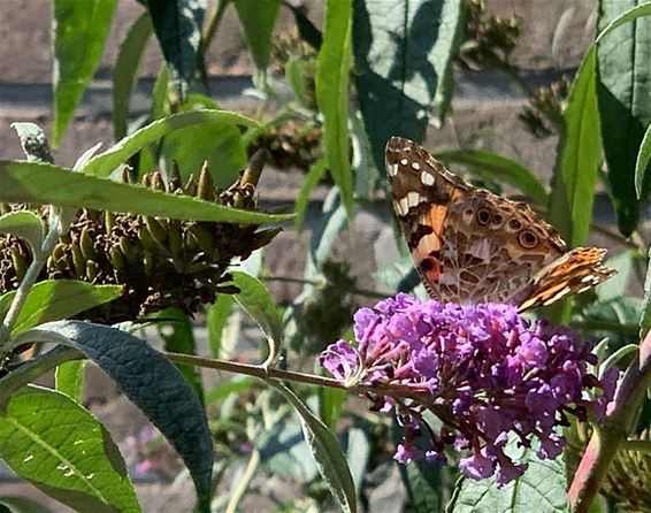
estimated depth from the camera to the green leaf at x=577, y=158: 37 cm.
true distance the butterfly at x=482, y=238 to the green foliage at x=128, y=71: 14 cm.
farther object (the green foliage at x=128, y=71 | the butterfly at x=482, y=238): The green foliage.
